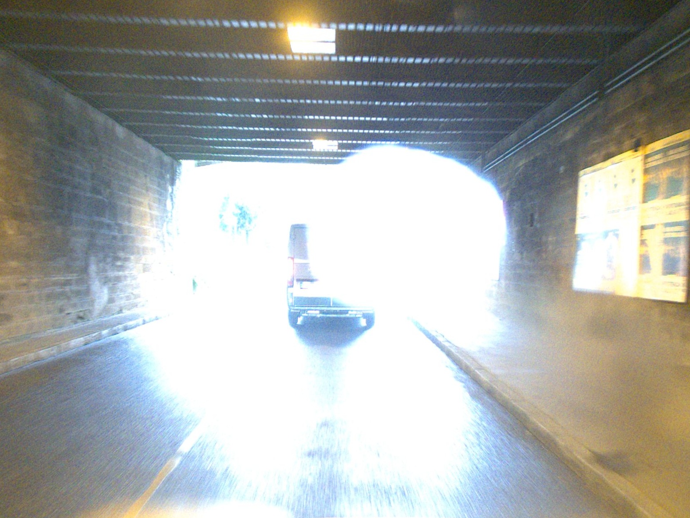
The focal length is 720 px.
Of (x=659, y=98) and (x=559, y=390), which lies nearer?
(x=559, y=390)

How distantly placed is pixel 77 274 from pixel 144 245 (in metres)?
4.56

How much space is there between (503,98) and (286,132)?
646 cm

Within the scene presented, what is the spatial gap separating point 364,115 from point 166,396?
8925 mm

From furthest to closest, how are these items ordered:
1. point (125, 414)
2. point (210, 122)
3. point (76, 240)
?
point (210, 122)
point (76, 240)
point (125, 414)

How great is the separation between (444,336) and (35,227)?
7.09 m

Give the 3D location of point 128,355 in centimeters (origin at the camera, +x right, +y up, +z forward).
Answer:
(-335, -142, 1110)

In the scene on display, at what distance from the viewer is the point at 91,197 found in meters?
14.1

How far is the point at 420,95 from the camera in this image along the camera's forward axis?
13.9m

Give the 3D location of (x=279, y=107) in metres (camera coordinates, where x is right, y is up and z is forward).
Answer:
(-1.41, 3.13, 15.49)

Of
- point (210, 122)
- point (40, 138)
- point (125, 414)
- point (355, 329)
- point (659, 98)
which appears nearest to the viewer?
point (125, 414)

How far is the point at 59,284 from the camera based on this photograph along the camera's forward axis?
490 inches

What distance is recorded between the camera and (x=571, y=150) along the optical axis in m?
12.0

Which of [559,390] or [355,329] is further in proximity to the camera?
[355,329]

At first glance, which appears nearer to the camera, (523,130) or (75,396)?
(75,396)

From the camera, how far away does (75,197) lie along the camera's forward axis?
13.3 m

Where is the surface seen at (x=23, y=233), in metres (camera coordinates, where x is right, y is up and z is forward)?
(-4.95, 0.38, 11.06)

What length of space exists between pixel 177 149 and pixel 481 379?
14.8 meters

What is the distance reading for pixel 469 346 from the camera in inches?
447

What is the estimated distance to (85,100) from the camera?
50.5 ft

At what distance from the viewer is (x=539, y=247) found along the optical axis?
13676 millimetres

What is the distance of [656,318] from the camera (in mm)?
8468

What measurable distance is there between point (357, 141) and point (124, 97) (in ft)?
21.0
